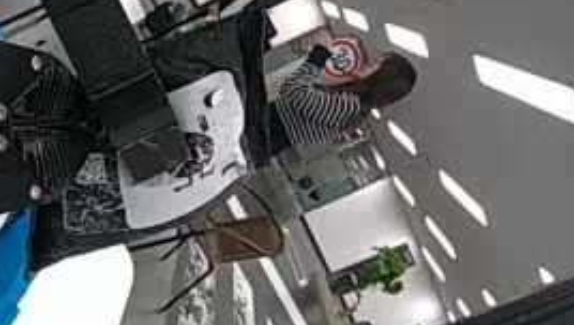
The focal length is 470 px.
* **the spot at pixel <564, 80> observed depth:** 3.2 m
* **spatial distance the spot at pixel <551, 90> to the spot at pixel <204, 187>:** 3.5 m
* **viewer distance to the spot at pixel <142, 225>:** 0.3 m
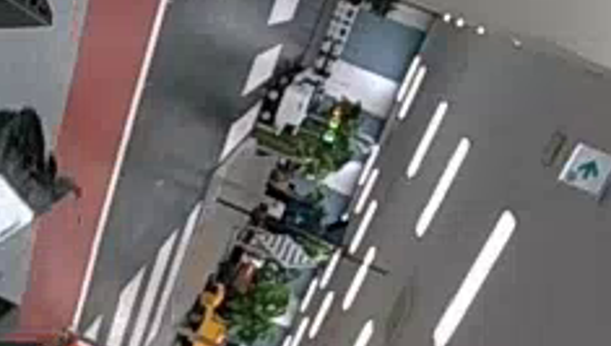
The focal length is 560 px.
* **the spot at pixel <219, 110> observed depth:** 6.0 m
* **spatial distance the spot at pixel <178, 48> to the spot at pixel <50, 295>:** 1.9 m
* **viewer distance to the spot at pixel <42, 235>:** 3.0 m
